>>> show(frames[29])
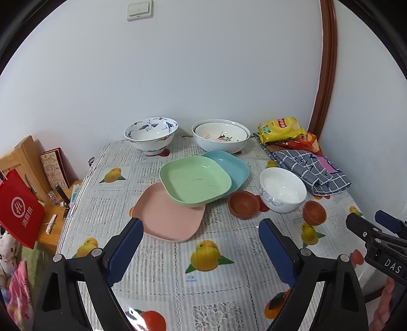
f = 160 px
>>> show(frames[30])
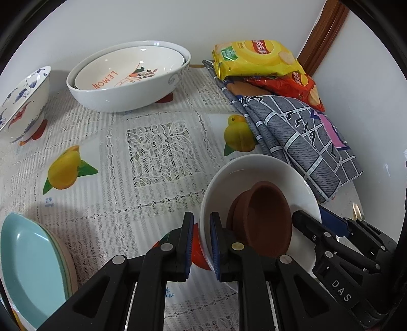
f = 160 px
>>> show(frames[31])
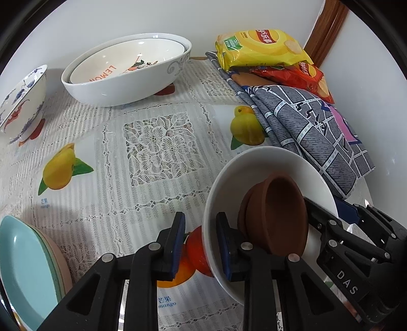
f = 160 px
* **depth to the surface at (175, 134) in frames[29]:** 60.3 cm.
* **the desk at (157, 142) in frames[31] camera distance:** 16.3 cm.
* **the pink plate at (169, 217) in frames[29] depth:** 31.8 cm.
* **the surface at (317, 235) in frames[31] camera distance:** 10.9 cm.
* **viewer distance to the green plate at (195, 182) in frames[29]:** 36.2 cm.
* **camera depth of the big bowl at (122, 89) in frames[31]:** 13.2 cm.
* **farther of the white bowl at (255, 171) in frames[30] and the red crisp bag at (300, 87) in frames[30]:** The red crisp bag.
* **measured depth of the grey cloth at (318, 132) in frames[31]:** 13.5 cm.
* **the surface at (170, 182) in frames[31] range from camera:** 14.9 cm.
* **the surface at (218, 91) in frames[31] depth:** 22.1 cm.
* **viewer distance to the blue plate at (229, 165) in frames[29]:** 43.3 cm.
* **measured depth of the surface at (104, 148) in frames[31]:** 15.0 cm.
